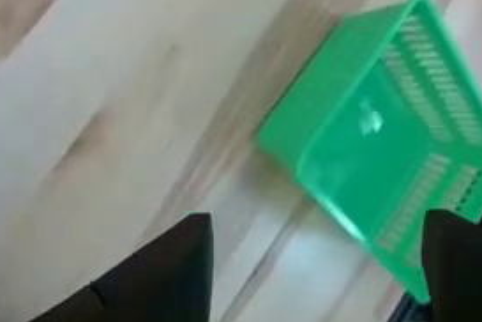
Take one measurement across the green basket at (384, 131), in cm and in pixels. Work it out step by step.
Physical span ≈ 11.6 cm
Edge pixels: (332, 214), (468, 75)
Apparent span = sqrt((468 - 332)^2 + (214 - 75)^2) = 194 px
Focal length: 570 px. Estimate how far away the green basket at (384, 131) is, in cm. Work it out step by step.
Depth = focal length * physical span / apparent span = 570 * 11.6 / 194 = 34.1 cm
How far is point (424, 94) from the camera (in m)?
0.347
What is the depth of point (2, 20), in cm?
22.1
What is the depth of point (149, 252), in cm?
8.7
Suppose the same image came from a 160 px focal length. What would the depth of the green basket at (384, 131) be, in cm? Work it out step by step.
Depth = focal length * physical span / apparent span = 160 * 11.6 / 194 = 9.6 cm
